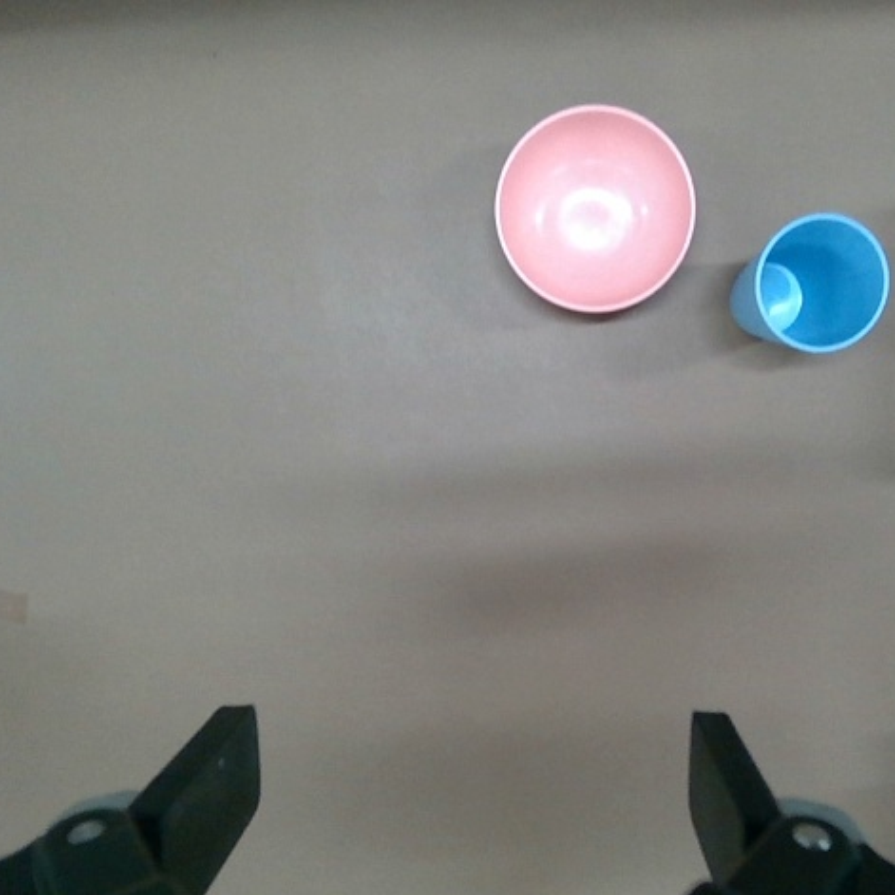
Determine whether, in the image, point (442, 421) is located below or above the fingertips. above
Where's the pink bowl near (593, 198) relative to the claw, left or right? right
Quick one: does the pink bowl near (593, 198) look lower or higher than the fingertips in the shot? higher
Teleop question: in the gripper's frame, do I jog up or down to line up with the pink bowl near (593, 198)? up
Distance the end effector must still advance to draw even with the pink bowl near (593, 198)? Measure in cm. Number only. 39.5
